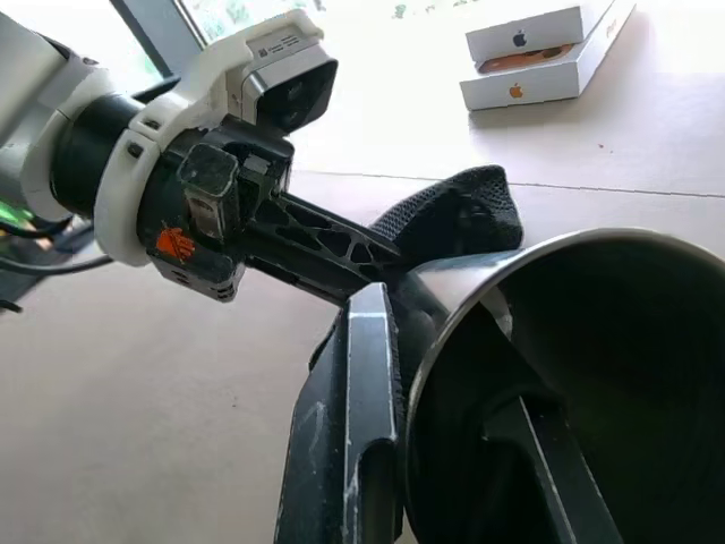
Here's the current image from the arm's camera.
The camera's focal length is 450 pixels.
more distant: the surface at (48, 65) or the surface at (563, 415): the surface at (48, 65)
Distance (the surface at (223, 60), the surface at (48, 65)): 0.054m
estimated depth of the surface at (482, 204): 0.219m
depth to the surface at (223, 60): 0.148m
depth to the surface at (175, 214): 0.136m
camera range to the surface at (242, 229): 0.144m
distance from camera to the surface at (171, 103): 0.138m
